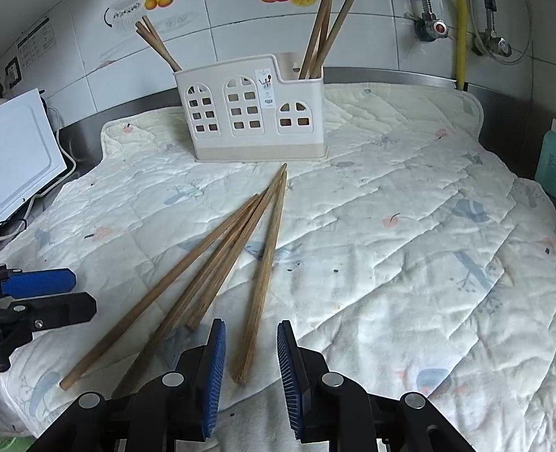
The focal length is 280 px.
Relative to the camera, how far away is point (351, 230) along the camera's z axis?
0.22 meters

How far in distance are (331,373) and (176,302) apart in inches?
5.05

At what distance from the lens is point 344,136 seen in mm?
428

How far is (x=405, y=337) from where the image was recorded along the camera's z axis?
0.14 metres

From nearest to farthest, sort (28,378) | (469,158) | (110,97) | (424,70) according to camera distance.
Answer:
(28,378) < (469,158) < (424,70) < (110,97)

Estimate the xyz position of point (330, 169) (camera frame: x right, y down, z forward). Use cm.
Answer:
(6.3, -6.8, 32.4)

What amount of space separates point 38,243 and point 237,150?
30.7 cm

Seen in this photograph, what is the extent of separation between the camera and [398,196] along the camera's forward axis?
0.26 m

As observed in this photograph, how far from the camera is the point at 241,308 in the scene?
16.9 cm

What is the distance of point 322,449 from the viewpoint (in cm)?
9.2

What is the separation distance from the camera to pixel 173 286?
7.47 inches

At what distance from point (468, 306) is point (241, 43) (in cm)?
51.9

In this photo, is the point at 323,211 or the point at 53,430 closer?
the point at 53,430

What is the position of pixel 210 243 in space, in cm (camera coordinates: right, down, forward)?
(-5.6, 1.5, 22.5)

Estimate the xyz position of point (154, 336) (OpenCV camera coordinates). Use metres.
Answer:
(-0.077, 0.068, 0.151)

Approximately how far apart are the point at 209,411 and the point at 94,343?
13.9cm

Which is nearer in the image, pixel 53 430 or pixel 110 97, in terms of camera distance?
pixel 53 430

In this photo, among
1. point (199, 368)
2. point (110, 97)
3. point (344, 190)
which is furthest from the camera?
point (110, 97)

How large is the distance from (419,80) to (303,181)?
326 millimetres

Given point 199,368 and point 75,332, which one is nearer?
point 199,368

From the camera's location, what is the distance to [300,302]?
0.17 meters

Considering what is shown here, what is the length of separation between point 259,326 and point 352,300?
0.06 meters

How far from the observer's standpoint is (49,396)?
0.355 ft
